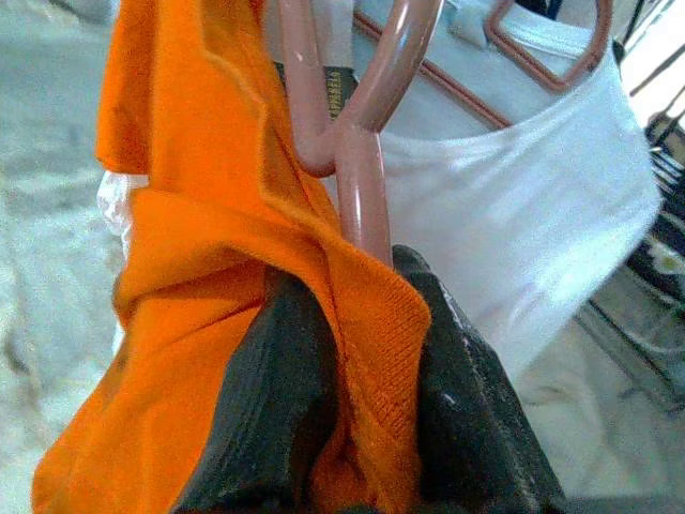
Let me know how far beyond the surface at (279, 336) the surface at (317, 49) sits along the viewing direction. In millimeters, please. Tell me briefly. Approximately 31 mm.
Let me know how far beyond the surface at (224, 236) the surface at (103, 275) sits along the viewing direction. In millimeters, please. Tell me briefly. Approximately 772 mm.
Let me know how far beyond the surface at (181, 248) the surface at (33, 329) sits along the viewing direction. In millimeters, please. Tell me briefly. Approximately 659 mm.
